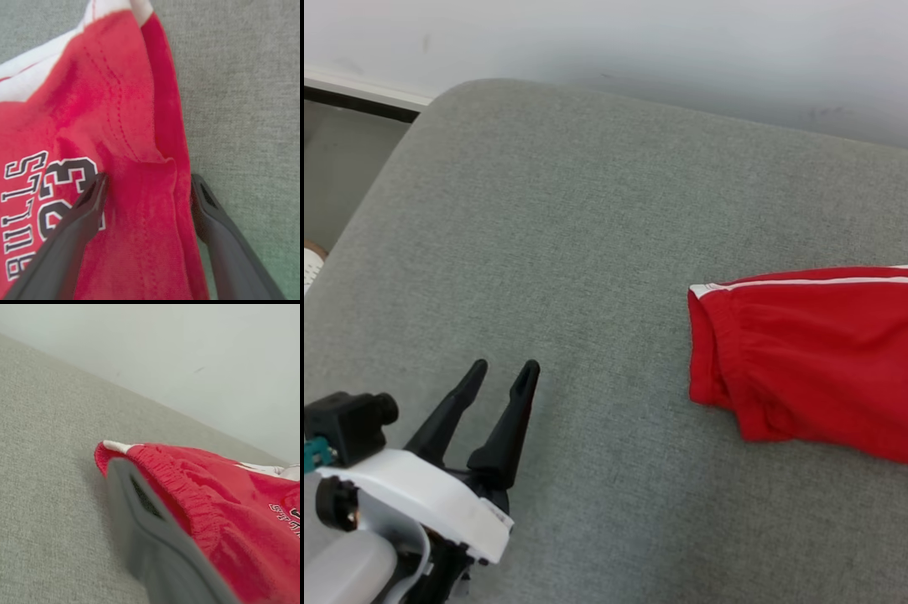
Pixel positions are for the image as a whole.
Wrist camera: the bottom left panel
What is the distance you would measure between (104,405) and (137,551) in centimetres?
31.0

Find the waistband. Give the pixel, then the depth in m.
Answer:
[183, 494], 0.249 m

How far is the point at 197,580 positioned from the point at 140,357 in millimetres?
610

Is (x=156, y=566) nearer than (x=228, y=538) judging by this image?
Yes

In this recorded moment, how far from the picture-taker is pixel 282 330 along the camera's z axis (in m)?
0.682

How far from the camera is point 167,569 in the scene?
0.255ft

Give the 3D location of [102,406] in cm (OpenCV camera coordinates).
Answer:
(-4.7, -4.8, 37.7)

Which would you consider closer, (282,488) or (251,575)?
(251,575)

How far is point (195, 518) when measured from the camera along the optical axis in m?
0.240

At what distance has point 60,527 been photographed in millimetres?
233

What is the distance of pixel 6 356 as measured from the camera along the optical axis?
1.134 ft

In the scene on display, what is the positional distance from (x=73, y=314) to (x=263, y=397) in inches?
15.22

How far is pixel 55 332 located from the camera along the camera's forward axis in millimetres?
587

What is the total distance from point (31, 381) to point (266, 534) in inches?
8.95

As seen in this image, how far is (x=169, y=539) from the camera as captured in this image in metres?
0.082

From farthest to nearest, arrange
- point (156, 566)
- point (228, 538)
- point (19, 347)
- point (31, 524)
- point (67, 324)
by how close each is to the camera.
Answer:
point (67, 324) > point (19, 347) > point (228, 538) > point (31, 524) > point (156, 566)

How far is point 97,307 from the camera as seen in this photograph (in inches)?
22.75

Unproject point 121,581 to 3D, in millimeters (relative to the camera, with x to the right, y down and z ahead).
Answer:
(-17, 79, 237)
